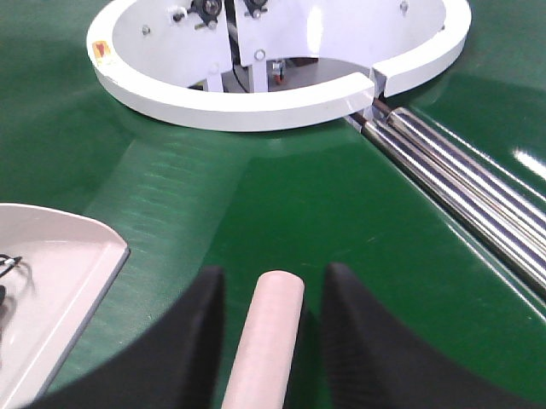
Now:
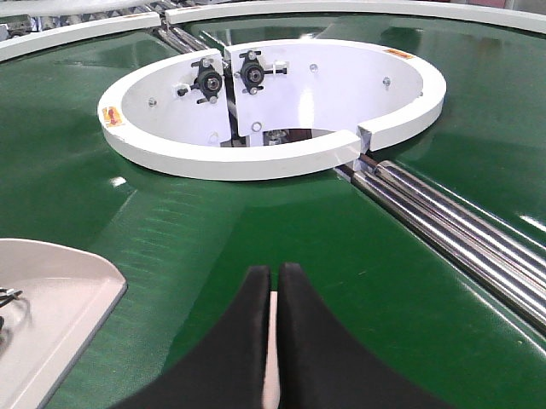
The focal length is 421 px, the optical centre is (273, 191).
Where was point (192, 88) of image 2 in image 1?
[189, 12]
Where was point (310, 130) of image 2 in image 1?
[317, 60]
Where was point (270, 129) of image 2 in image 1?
[274, 58]
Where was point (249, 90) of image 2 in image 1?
[252, 13]
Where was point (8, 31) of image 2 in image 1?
out of view
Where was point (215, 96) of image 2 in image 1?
[214, 21]
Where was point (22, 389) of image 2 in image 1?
[30, 361]
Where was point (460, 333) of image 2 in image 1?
[469, 308]
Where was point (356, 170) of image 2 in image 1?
[367, 118]
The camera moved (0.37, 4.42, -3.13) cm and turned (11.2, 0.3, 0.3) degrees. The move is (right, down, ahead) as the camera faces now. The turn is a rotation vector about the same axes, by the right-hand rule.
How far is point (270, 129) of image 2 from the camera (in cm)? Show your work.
In image 1: (274, 58)
Lens distortion: small
Without the rotation = (274, 58) rotated by (-11.2, -0.3, -0.3) degrees = (271, 144)
Disparity in y = 144 - 129 = 15 px
Pixels from centre = 144 - 191 = -47 px
Depth = (focal length * move down - pixels from centre * move ahead) / disparity = (421 * 4.42 - (-47) * (-3.13)) / 15 = (1860.82 - 147.11) / 15 = 1713.71 / 15 = 114.2 cm
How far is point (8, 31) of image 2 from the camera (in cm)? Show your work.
In image 1: out of view, so can't triangulate
Depth ≈ 158.6 cm
